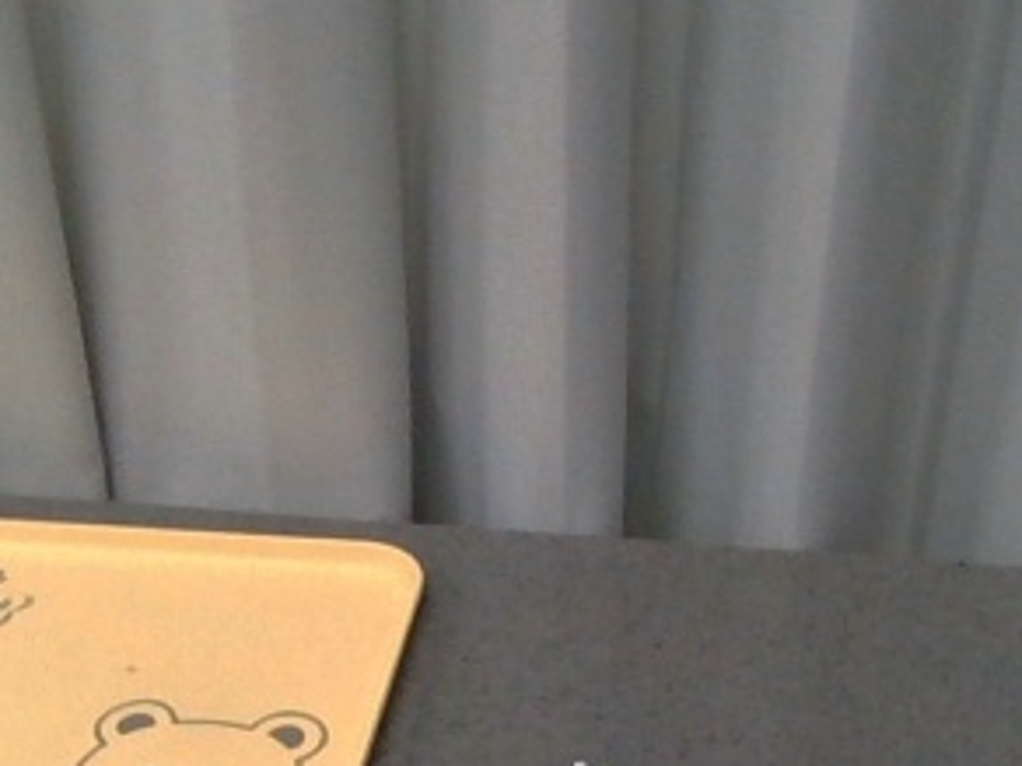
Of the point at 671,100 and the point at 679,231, the point at 671,100 is higher.
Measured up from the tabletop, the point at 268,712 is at zero centimetres.
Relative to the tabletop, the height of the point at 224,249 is fourteen centimetres.
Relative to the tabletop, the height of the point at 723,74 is twenty-two centimetres.
